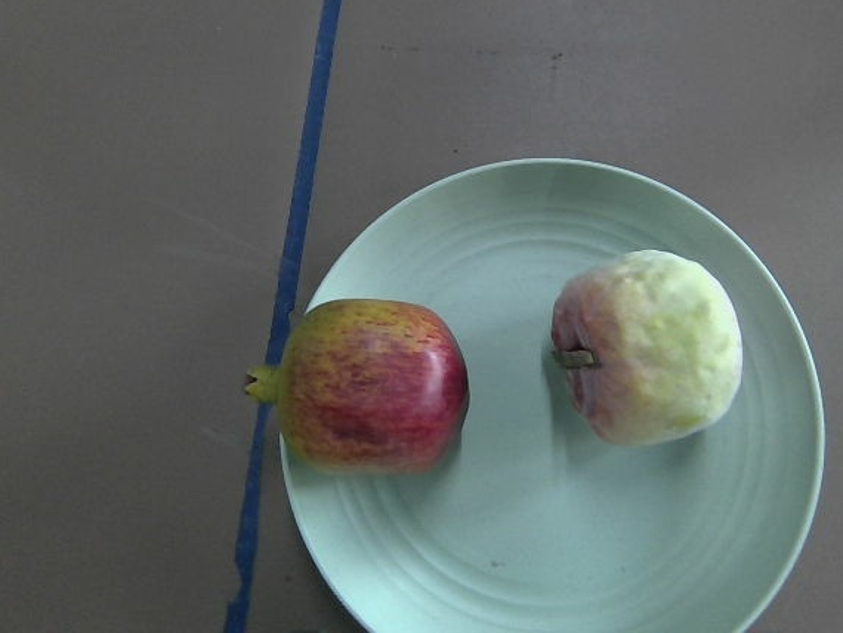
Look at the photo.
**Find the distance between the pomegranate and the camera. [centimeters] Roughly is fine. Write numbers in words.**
Twenty-five centimetres.

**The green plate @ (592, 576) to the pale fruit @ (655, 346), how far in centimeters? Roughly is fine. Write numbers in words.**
Eleven centimetres.

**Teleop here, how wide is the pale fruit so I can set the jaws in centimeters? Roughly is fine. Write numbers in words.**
Seven centimetres.

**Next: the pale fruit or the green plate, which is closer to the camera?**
The pale fruit.

